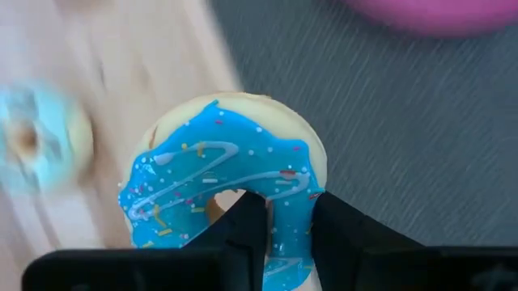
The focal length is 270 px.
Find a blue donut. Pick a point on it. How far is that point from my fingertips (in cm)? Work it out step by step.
Where the fingertips would meet: pixel (286, 192), depth ≈ 10.9 cm
Blue donut: pixel (222, 182), depth ≈ 8.7 cm
Ahead = object depth - fingertip depth = 8.7 - 10.9 = -2.2 cm
Right of the fingertips ≈ -2.3 cm
Down from the fingertips ≈ -0.7 cm
Distance = √(ahead² + right² + down²) = √((-2.2)² + (-2.3)² + (-0.7)²) = 3.3 cm
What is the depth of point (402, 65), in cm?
18.9
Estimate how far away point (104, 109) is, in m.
0.207
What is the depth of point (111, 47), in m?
0.204
